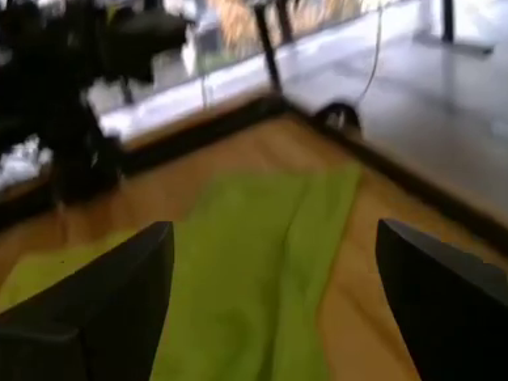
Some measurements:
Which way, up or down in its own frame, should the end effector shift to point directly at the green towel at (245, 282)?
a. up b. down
b

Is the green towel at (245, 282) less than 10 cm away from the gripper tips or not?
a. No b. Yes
a

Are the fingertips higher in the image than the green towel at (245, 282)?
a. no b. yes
b

